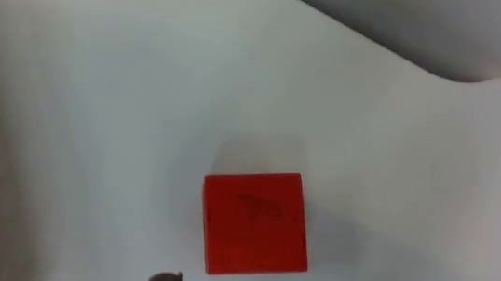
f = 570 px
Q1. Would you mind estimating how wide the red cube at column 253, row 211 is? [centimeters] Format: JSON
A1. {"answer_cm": 4.9}

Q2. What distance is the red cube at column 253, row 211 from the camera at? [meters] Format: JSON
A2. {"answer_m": 0.278}

